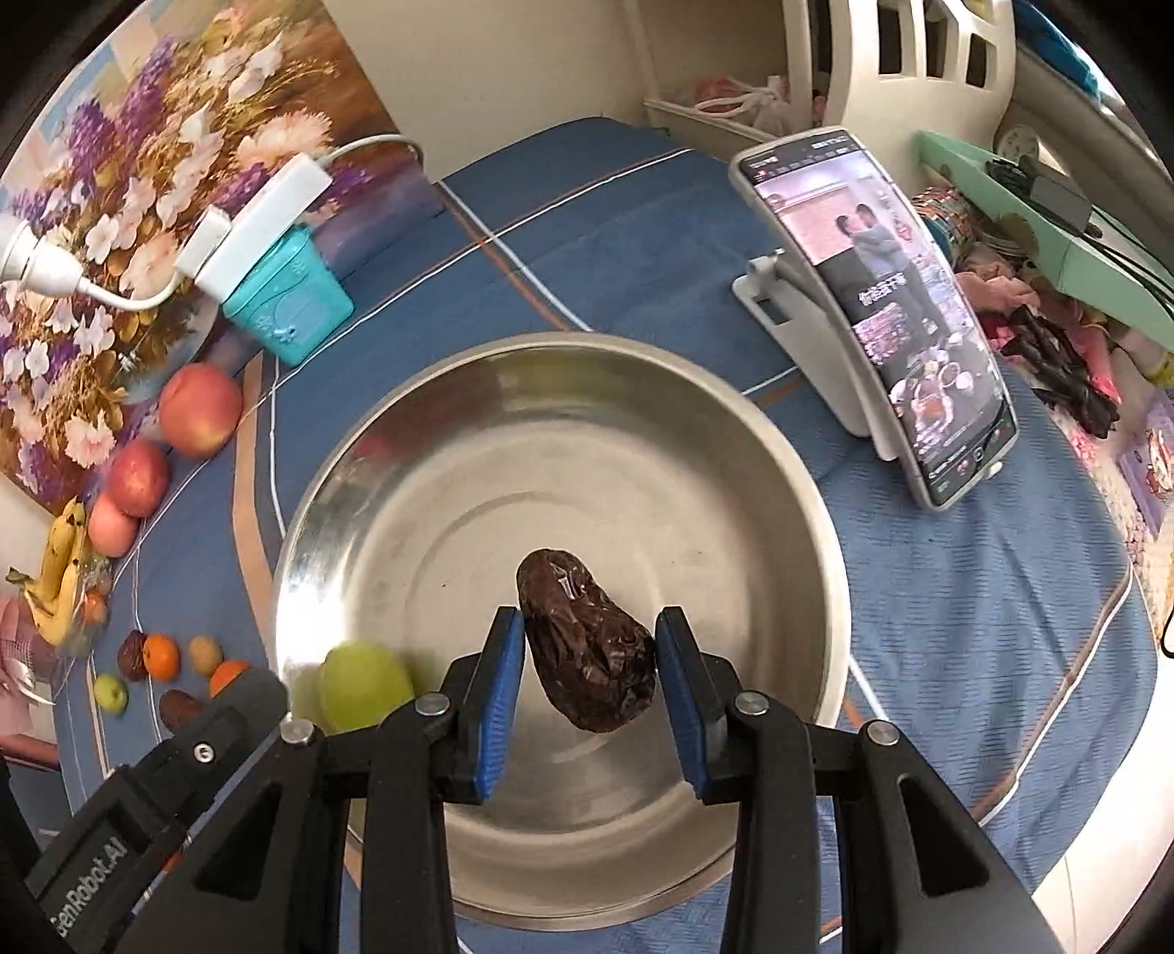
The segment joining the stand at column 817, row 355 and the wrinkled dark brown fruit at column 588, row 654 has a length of 0.170 metres.
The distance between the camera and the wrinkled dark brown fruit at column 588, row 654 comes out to 0.111 metres.
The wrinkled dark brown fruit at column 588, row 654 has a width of 0.029 metres.
